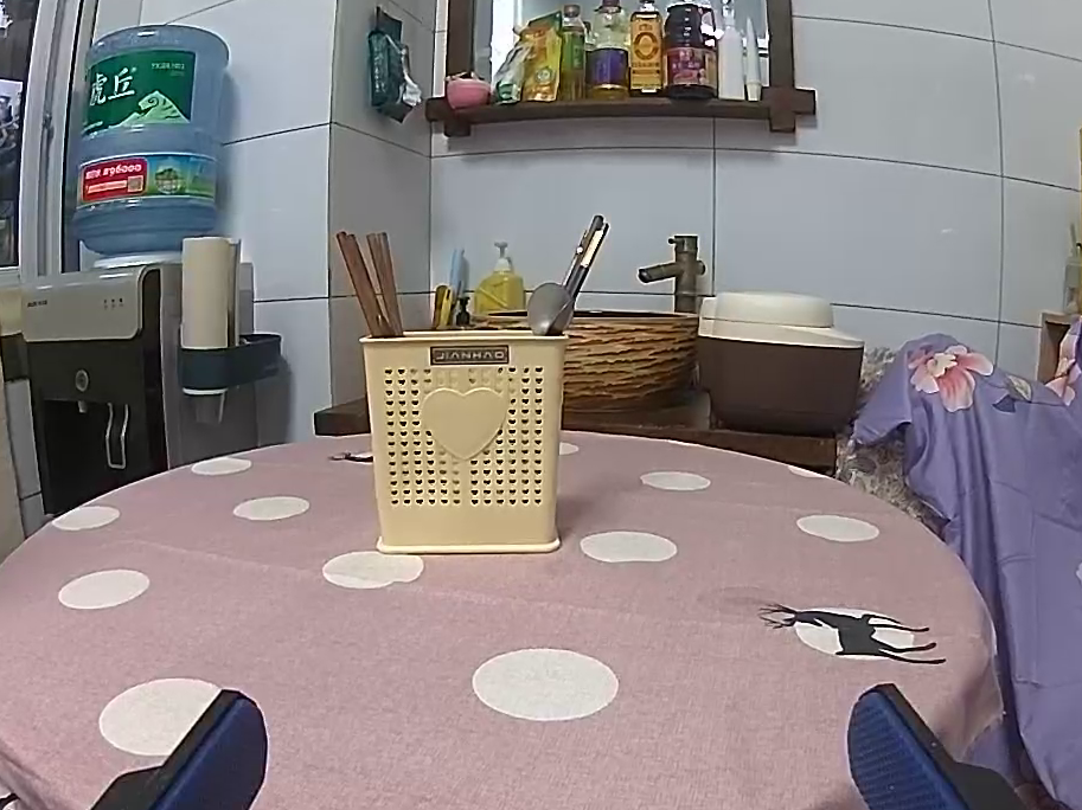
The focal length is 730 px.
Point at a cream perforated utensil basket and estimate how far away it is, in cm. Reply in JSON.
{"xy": [466, 409], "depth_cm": 49.8}
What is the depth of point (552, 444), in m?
0.51
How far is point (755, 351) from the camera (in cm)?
91.5
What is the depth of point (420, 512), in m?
0.52
